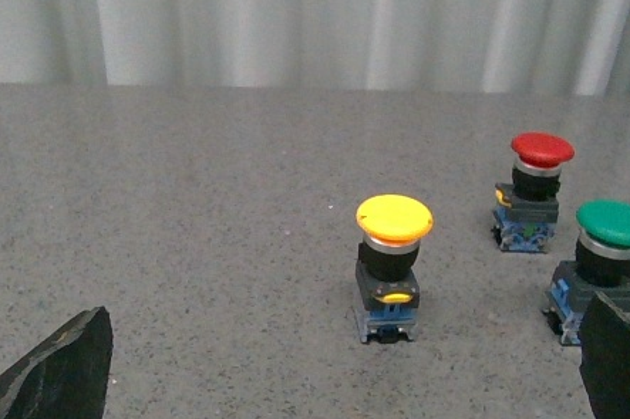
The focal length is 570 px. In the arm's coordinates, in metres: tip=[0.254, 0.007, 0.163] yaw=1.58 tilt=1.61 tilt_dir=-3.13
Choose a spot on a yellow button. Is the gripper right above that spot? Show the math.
Yellow button: at (391, 270)
Going straight down, the gripper lands: below the image
Gap right in the image ≈ 0.048 m
Gap up in the image ≈ 0.161 m
Image right, in the arm's axes = (cos(yaw), sin(yaw)) = (cos(1.58), sin(1.58)) = (-0.009, 1.000)
Image up, in the arm's axes = (-sin(yaw), cos(yaw)) = (-1.000, -0.009)
Move = gap right · image right + gap up · image up = 0.048 · (-0.009, 1.000) + 0.161 · (-1.000, -0.009) = (-0.161, 0.047) m
Target = tip + move = (0.254, 0.007) + (-0.161, 0.047) = (0.093, 0.054) m
Length of the move = √((-0.161)² + 0.047²) = 0.168 m
Lined up (within 0.02 m)? 0.168 ≥ 0.02, so no
